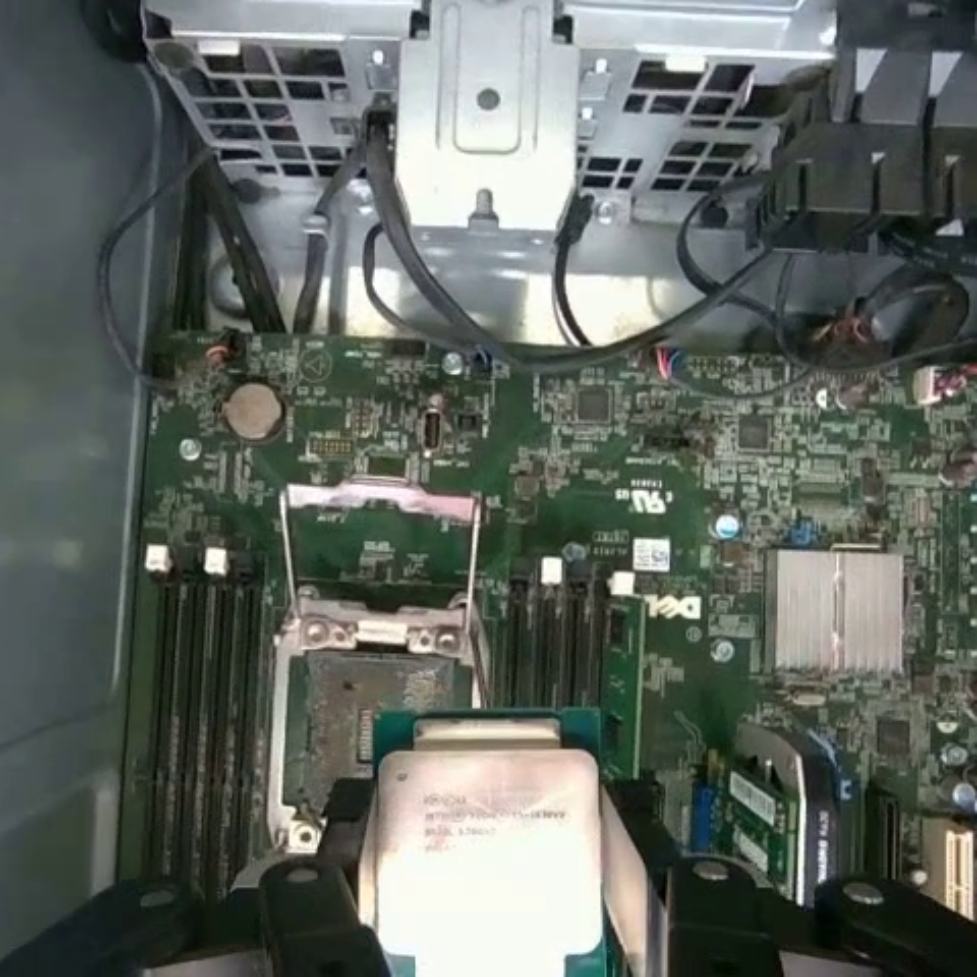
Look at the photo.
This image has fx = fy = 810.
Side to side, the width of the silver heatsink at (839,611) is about 4.6cm.
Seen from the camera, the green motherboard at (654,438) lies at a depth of 28.6cm.
